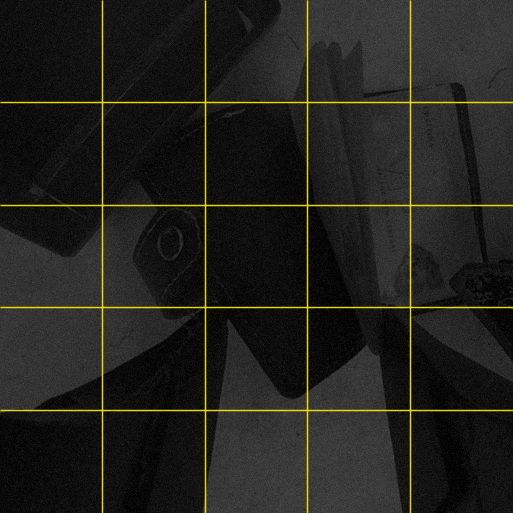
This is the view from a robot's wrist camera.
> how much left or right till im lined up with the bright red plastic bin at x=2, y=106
From here, 11.6 cm left.
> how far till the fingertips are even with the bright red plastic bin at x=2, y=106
About 7.6 cm.
